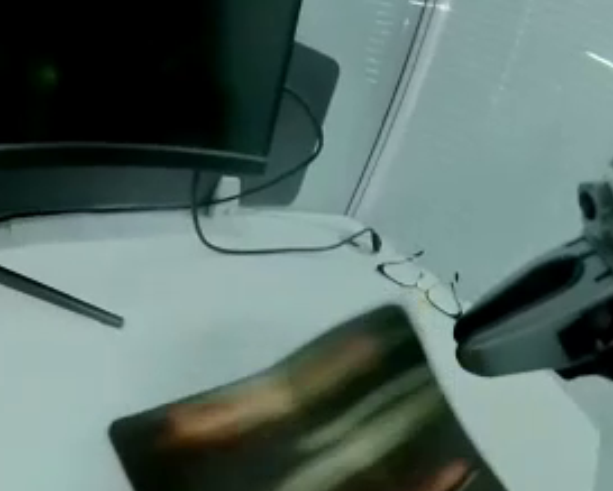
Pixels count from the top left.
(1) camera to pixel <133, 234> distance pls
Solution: 14.5 inches
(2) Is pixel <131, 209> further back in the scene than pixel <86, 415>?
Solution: Yep
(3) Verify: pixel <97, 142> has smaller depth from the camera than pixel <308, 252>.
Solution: Yep
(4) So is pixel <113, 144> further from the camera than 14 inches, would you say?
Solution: Nope
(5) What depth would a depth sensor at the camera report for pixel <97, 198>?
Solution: 14.7 inches
